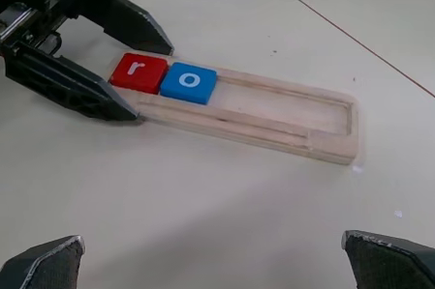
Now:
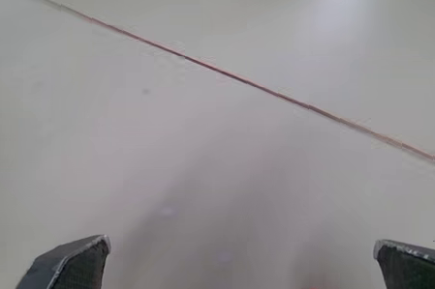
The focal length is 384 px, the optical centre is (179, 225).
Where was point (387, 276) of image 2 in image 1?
on the gripper
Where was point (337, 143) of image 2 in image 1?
out of view
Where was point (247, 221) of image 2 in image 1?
[434, 202]
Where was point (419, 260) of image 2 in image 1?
on the gripper
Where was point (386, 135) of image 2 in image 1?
out of view
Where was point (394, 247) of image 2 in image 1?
on the gripper
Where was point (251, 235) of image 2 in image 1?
out of view
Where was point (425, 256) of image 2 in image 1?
on the gripper
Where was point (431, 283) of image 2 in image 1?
on the gripper
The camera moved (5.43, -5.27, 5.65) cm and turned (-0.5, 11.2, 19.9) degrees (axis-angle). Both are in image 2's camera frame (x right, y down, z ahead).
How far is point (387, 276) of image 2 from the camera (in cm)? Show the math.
In image 1: it moves with the camera, so can't triangulate
Depth by eye ≈ 9.6 cm
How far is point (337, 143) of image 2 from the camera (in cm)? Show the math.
In image 1: out of view, so can't triangulate
Depth by eye ≈ 20.0 cm
